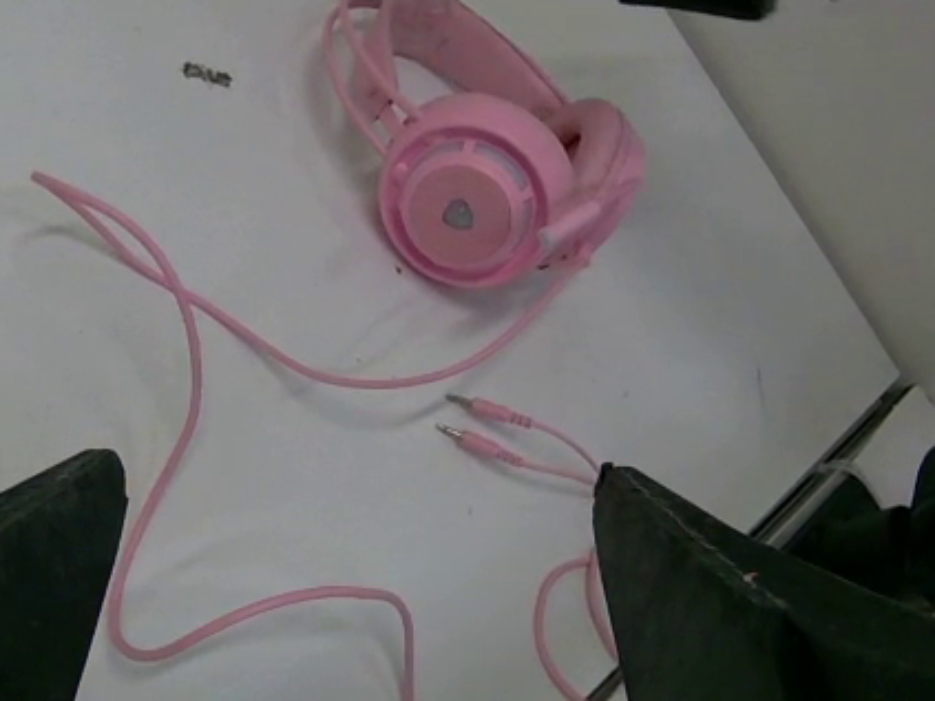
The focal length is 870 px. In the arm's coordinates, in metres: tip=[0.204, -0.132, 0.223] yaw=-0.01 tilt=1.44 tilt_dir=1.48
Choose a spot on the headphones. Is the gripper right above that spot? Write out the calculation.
Headphones: at (509, 180)
Going straight down, the gripper lands at: (48, 680)
Offset right in the image ≈ 0.155 m
Offset up in the image ≈ 0.247 m
Image right, in the arm's axes = (cos(yaw), sin(yaw)) = (cos(-0.01), sin(-0.01)) = (1.000, -0.010)
Image up, in the arm's axes = (-sin(yaw), cos(yaw)) = (0.010, 1.000)
Move = offset right * image right + offset up * image up = 0.155 * (1.000, -0.010) + 0.247 * (0.010, 1.000) = (0.157, 0.245) m
New position = tip + move = (0.204, -0.132) + (0.157, 0.245) = (0.361, 0.113) m
Distance to move = sqrt(0.157^2 + 0.245^2) = 0.291 m
Lined up (within 0.02 m)? 0.291 >= 0.02, so no
